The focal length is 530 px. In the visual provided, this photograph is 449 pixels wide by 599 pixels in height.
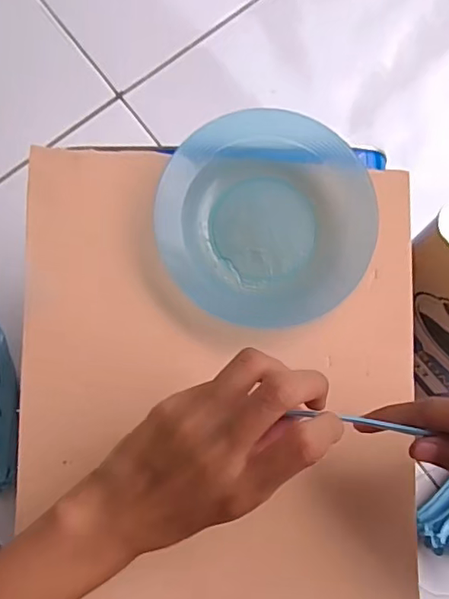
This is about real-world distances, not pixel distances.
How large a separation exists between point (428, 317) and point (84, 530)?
0.33 m

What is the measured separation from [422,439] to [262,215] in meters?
0.17

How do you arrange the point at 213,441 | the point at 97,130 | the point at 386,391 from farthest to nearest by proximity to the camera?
the point at 97,130 → the point at 386,391 → the point at 213,441

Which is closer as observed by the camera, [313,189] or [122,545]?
[122,545]

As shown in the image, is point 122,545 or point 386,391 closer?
point 122,545

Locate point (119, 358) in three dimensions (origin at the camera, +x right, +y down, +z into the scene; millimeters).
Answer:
(-65, 38, 328)

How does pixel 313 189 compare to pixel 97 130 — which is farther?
pixel 97 130

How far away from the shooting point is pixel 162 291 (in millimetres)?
333

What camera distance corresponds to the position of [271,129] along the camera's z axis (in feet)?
1.09

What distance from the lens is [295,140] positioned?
332mm

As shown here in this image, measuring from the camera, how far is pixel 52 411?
1.032 feet

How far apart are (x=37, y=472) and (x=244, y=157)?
0.23 metres

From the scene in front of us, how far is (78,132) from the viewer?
619mm

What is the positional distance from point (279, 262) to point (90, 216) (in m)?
0.12

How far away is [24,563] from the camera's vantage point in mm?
236

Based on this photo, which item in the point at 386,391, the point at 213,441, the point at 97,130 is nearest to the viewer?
the point at 213,441

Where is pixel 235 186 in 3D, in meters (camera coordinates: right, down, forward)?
(0.007, -0.069, 0.336)

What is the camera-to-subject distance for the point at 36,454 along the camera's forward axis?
0.31 m

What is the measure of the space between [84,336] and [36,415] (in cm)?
5.6

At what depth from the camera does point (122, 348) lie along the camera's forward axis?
1.080 ft

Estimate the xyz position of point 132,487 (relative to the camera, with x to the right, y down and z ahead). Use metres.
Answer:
(-0.043, 0.088, 0.239)

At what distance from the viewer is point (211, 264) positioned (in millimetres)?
332

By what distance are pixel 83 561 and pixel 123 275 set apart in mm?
167
